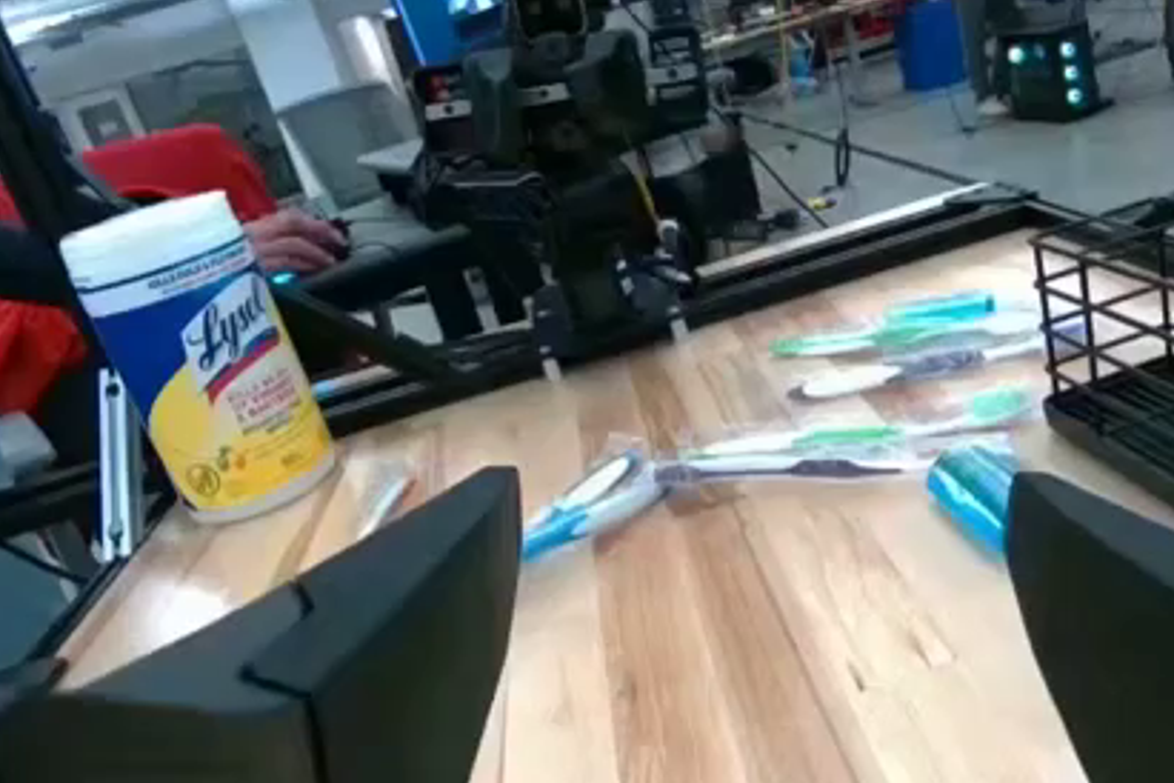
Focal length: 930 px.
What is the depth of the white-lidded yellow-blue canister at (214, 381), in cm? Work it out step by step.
Actual span ≈ 21.4 cm
Endpoints: (137, 211), (271, 508)
Span in the image = √((271 − 137)² + (508 − 211)²) = 326 px
Depth = focal length × actual span / span in the image = 930 × 21.4 / 326 = 61.0 cm
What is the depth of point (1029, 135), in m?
4.634
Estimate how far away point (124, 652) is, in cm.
50.6
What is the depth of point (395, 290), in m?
1.159
